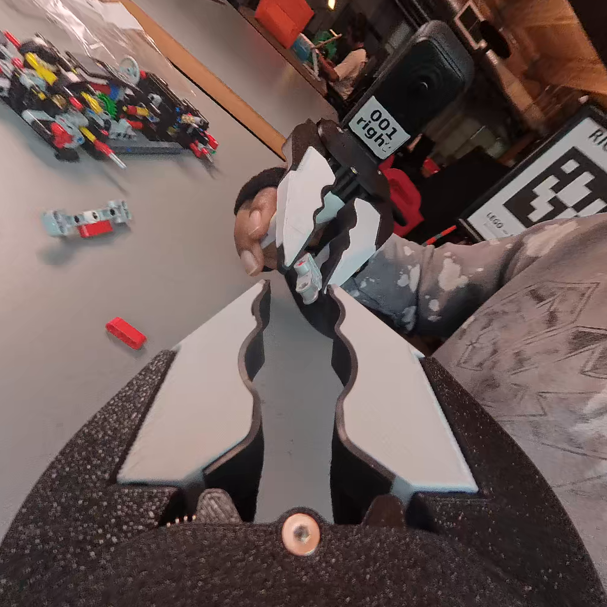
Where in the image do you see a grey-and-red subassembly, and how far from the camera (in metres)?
[86, 219], 0.231 metres

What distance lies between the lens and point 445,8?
5135 millimetres

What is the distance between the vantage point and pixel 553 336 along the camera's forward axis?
26.6cm

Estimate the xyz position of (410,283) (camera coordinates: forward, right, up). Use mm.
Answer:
(426, 137, 22)

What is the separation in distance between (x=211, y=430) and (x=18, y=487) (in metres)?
0.124

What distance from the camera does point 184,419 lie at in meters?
0.073

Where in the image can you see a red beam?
(125, 333)

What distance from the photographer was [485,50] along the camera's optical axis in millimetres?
4780

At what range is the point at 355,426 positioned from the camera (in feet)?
0.238

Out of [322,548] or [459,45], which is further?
[459,45]

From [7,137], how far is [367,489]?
0.333 m

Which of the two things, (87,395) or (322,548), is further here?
(87,395)

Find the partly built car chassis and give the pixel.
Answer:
[92, 110]

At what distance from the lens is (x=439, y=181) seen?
4.255ft

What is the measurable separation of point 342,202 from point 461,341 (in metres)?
0.196

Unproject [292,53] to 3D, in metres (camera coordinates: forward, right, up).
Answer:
(2.621, -0.079, 1.870)

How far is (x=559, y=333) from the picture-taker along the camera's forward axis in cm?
26.4

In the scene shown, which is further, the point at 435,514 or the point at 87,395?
the point at 87,395

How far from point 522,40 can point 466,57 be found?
708.1 cm

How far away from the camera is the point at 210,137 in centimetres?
42.5
